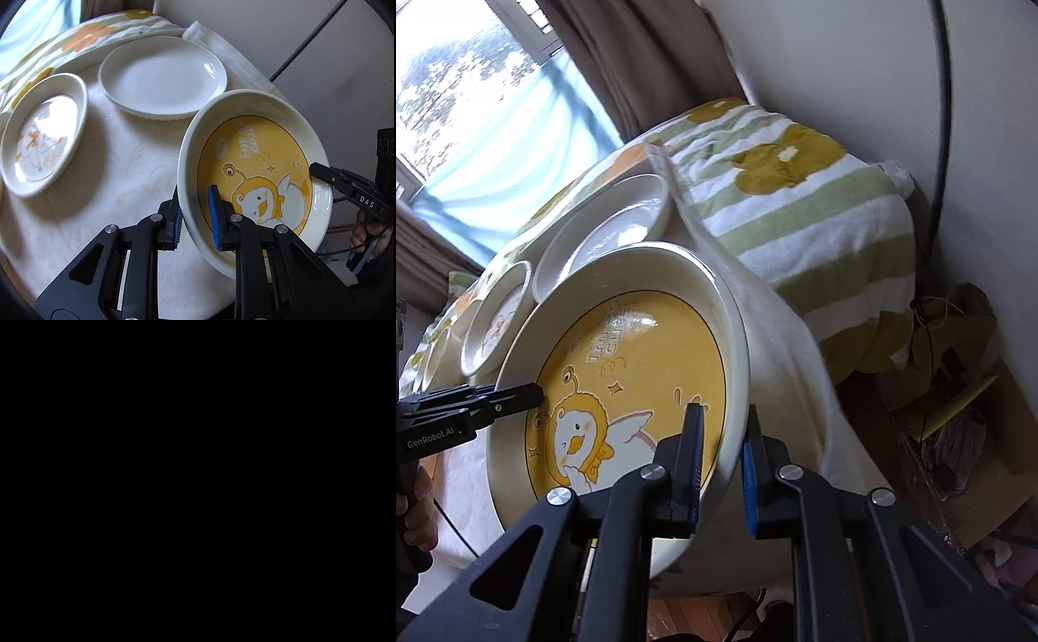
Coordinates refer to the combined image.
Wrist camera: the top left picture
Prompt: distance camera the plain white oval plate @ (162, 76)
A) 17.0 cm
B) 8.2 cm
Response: A

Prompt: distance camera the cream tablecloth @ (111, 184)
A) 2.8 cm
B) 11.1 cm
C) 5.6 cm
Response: B

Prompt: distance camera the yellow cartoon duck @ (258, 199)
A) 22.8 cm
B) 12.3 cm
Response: B

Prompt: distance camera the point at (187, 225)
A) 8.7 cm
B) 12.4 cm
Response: A

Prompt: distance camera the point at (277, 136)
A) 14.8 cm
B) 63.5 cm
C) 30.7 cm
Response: A

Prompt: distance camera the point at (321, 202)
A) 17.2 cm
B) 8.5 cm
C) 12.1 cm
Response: C

